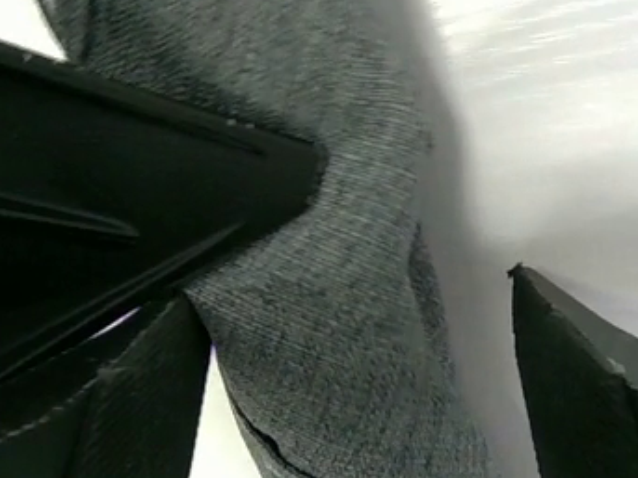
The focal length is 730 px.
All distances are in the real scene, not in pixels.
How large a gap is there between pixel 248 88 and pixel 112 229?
36 mm

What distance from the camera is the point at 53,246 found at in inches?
4.79

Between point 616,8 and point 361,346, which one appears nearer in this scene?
point 616,8

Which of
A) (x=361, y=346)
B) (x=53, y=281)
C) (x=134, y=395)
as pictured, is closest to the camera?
(x=134, y=395)

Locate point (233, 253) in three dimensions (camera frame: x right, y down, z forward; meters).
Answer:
(-0.016, 0.003, 0.137)

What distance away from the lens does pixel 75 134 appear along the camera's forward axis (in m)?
0.12

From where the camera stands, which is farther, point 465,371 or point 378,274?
point 465,371

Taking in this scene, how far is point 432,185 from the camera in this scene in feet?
0.49

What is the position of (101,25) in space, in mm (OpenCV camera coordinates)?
(-41, -41, 138)

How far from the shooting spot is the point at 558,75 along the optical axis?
0.12 m

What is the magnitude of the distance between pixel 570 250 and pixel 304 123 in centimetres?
5.8

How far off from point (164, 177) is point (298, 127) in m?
0.03

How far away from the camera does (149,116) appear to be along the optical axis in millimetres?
123

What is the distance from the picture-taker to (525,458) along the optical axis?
0.18 metres

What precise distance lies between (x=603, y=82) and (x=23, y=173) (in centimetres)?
9.6

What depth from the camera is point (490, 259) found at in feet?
0.50

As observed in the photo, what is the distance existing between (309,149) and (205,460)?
6.36 inches

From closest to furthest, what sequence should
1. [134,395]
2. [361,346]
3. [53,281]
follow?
[134,395] < [53,281] < [361,346]

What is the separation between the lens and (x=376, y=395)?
5.89 inches

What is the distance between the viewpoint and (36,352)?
0.407 feet

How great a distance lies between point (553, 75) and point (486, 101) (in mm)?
14

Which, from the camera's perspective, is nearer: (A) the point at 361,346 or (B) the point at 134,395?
(B) the point at 134,395

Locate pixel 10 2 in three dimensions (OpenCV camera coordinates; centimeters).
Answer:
(-8.1, -6.2, 19.2)
